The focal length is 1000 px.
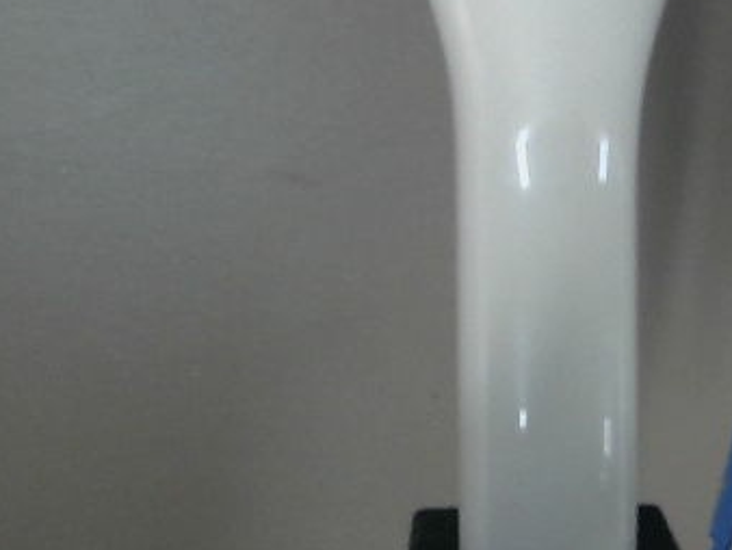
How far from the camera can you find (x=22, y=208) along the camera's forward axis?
0.251 m

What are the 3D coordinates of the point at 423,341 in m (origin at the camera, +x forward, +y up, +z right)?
(0.263, -0.017, 0.015)

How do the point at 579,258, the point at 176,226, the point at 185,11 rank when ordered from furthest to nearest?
1. the point at 176,226
2. the point at 185,11
3. the point at 579,258

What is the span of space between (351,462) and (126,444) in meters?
0.060

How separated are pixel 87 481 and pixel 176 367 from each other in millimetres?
44

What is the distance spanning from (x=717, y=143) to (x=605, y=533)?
0.454 feet

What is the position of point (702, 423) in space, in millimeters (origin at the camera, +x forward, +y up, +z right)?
(271, -41, 92)

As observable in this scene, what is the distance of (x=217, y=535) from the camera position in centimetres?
29.1

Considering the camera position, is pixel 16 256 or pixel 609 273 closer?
pixel 609 273

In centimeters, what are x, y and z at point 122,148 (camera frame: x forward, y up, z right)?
(24.4, 3.0, -5.8)

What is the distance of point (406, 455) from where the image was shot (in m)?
0.278

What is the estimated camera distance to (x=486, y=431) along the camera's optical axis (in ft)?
0.428

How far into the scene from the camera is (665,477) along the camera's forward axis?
0.278 meters

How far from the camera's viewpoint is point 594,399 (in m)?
0.127

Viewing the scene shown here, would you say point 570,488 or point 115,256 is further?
point 115,256

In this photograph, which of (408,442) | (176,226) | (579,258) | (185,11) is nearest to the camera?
(579,258)

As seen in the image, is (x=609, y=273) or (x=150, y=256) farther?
(x=150, y=256)

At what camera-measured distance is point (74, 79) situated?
0.777 ft

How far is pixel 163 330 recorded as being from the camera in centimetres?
26.4

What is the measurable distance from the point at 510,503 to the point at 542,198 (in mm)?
39

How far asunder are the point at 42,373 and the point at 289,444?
66mm

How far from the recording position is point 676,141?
0.238 m

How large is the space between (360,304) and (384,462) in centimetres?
4.8
